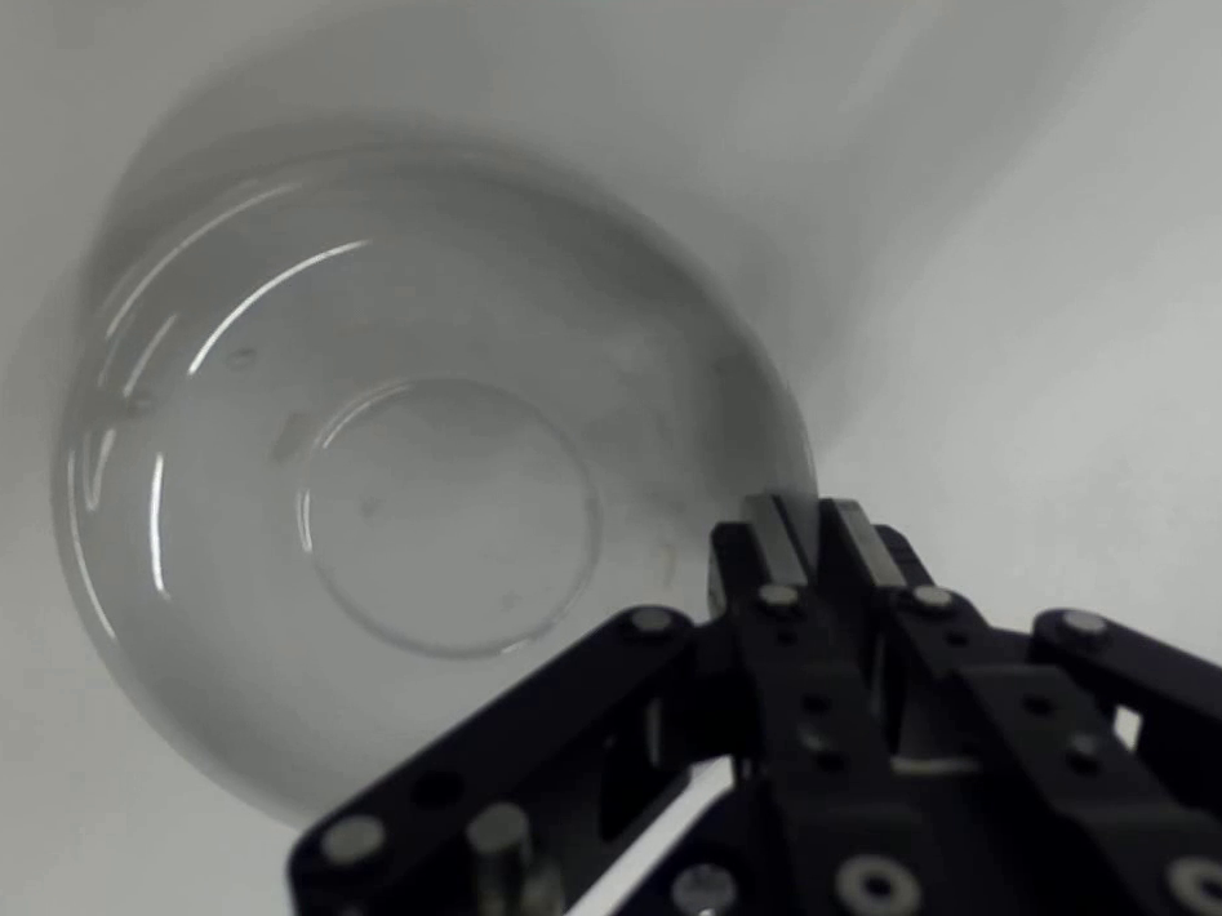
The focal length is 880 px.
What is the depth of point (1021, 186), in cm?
16.6
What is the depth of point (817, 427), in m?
0.180
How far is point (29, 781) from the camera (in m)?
0.208
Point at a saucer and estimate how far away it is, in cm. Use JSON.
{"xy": [449, 516], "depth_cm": 19.2}
